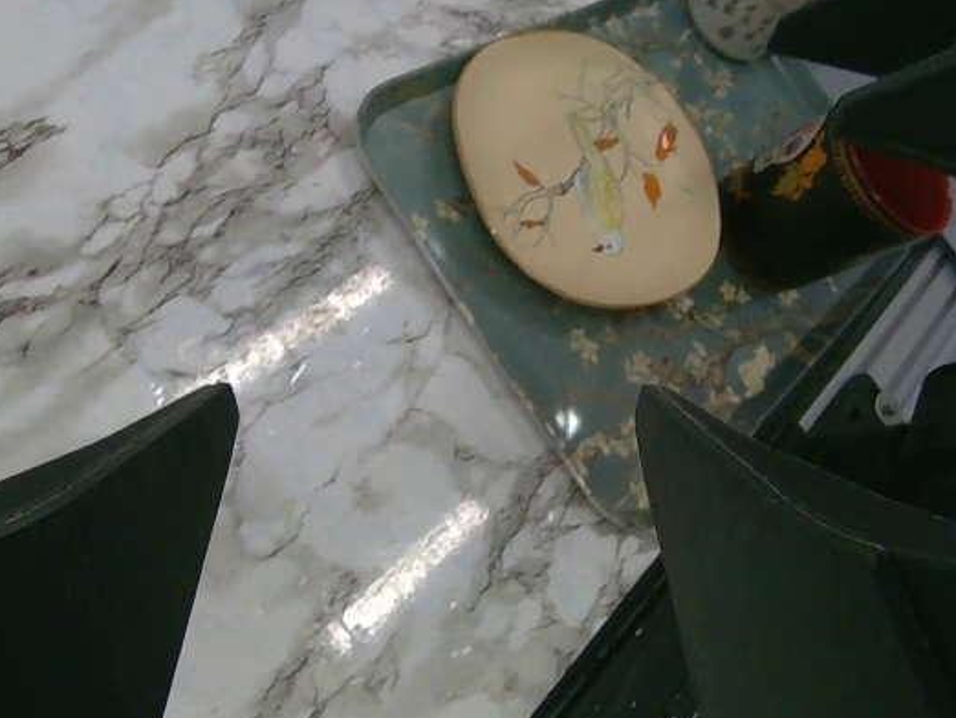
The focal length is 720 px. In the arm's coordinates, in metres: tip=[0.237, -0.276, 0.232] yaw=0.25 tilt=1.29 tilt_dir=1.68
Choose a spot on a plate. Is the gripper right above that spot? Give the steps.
Plate: pixel (583, 158)
Where the gripper would land: (248, 512)
Error right in the image ≈ 0.190 m
Error up in the image ≈ 0.236 m
Image right, in the arm's axes = (cos(yaw), sin(yaw)) = (cos(0.25), sin(0.25)) = (0.969, 0.247)
Image up, in the arm's axes = (-sin(yaw), cos(yaw)) = (-0.247, 0.969)
Move = error right × image right + error up × image up = 0.190 × (0.969, 0.247) + 0.236 × (-0.247, 0.969) = (0.126, 0.276) m
New position = tip + move = (0.237, -0.276) + (0.126, 0.276) = (0.363, 0.000) m
Length of the move = √(0.126² + 0.276²) = 0.303 m
Lined up (within 0.02 m)? 0.303 ≥ 0.02, so no
